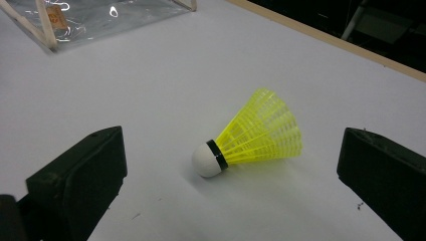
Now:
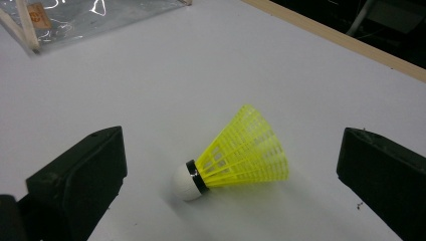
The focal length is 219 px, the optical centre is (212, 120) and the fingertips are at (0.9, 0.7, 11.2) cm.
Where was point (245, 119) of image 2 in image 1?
[260, 99]
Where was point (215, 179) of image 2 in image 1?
[235, 155]
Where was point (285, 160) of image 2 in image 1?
[299, 133]
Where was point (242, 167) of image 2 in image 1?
[260, 142]
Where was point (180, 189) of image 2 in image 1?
[202, 164]
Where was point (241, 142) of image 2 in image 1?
[258, 119]
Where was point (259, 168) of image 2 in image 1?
[275, 142]
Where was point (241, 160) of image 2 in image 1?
[259, 135]
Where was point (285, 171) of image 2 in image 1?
[299, 145]
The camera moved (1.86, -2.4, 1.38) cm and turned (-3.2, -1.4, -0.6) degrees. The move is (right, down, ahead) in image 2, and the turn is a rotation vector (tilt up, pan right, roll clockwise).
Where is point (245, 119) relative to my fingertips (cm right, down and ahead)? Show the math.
Match in image 1: (260, 99)
Lens distortion: small
With the camera's turn undone = (260, 99) rotated by (3.2, 1.4, 0.6) degrees = (266, 87)
Disparity in y = 87 - 119 = -32 px
Pixels from centre = 87 - 120 = -33 px
Depth = (focal length * move down - pixels from centre * move ahead) / disparity = (219 * (-2.4) - (-33) * 1.38) / (-32) = (-525.6 - (-45.54)) / (-32) = -480.06 / (-32) = 15.0 cm
Right of the camera = (x - centre x) * depth / focal length = (245 - 212) * 15.0 / 219 = 2.3 cm
Down from the camera = (y - centre y) * depth / focal length = (119 - 120) * 15.0 / 219 = -0.1 cm
From the fingertips = (right, down, depth) - fingertips = (2.3, -0.1, 15.0) - (0.9, 0.7, 11.2) = (1.4, -0.8, 3.8) cm
If I closed now, would that point be between the fingertips? no
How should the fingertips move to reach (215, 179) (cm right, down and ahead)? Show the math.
Match in image 1: (235, 155)
Lens distortion: small
With the camera's turn undone = (235, 155) rotated by (3.2, 1.4, 0.6) degrees = (240, 143)
Disparity in y = 143 - 179 = -36 px
Pixels from centre = 143 - 120 = 23 px
Depth = (focal length * move down - pixels from centre * move ahead) / disparity = (219 * (-2.4) - 23 * 1.38) / (-36) = (-525.6 - 31.74) / (-36) = -557.34 / (-36) = 15.5 cm
Right of the camera = (x - centre x) * depth / focal length = (215 - 212) * 15.5 / 219 = 0.2 cm
Down from the camera = (y - centre y) * depth / focal length = (179 - 120) * 15.5 / 219 = 4.2 cm
From the fingertips = (right, down, depth) - fingertips = (0.2, 4.2, 15.5) - (0.9, 0.7, 11.2) = (-0.7, 3.5, 4.3) cm
If I closed now, would that point be between the fingertips? no
